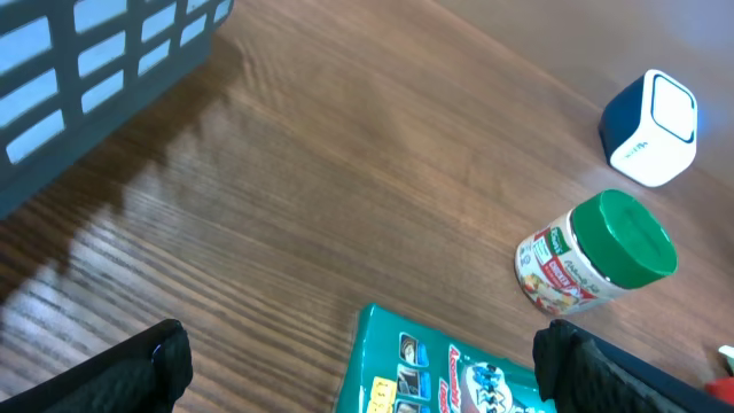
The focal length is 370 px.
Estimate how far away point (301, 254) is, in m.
0.23
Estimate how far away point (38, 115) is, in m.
0.15
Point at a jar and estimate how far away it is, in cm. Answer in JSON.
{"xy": [602, 251], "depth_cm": 23.7}
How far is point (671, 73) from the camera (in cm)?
52.4
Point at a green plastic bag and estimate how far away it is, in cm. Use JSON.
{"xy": [416, 372], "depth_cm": 19.9}
